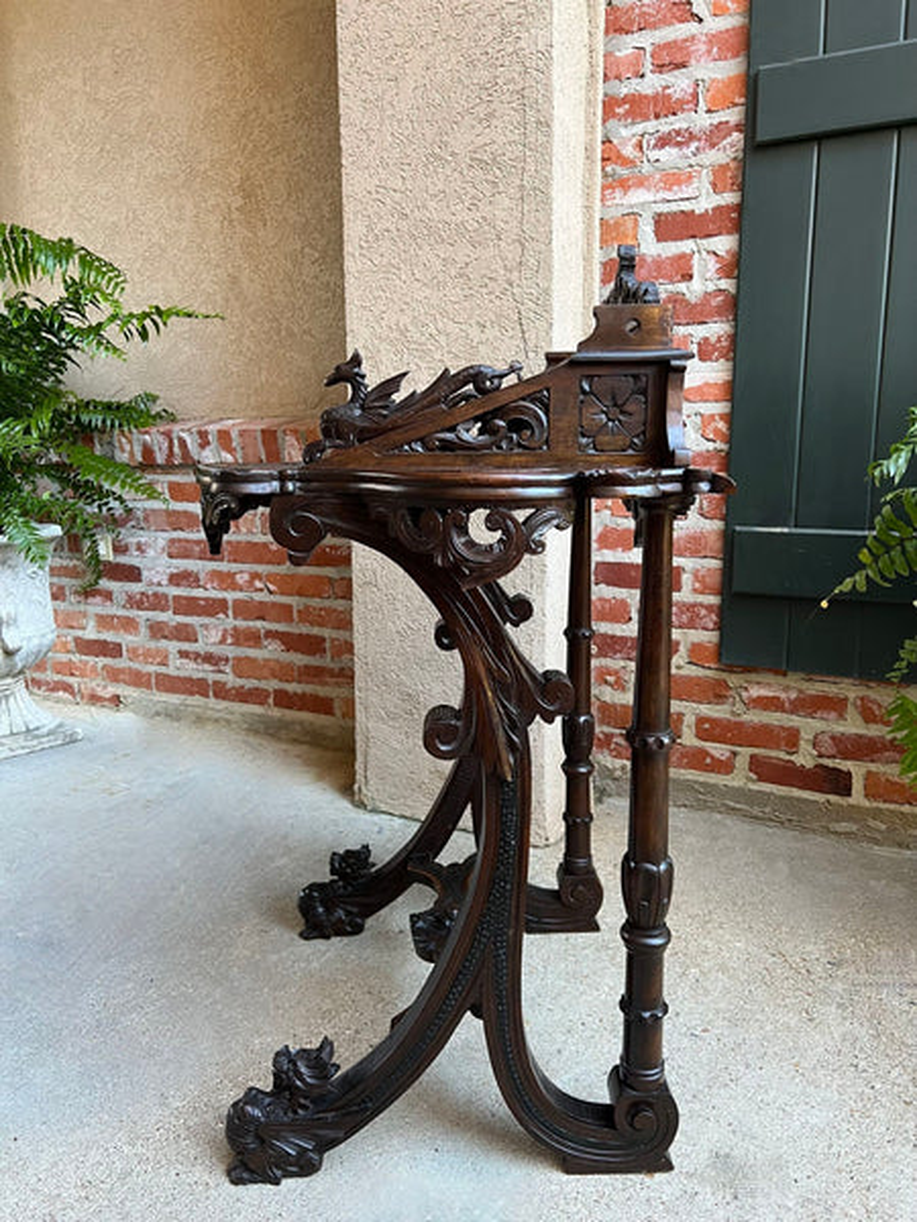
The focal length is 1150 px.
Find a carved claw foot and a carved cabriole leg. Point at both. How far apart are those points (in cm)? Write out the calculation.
Carved claw foot: pixel (282, 1119), depth ≈ 138.4 cm
Carved cabriole leg: pixel (459, 966), depth ≈ 139.3 cm
Gap across the image ≈ 28.0 cm
Depth gap = 139.3 - 138.4 = 0.9 cm
Straight-line distance = √(gap across the image² + depth gap²) = √(28.0² + 0.9²) = 28.0 cm
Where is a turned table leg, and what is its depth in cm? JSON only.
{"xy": [649, 807], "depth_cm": 134.9}
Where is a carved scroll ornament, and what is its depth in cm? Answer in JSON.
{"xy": [416, 404], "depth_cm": 135.4}
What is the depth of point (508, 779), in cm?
136.6
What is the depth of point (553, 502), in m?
1.245
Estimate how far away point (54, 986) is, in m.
1.726
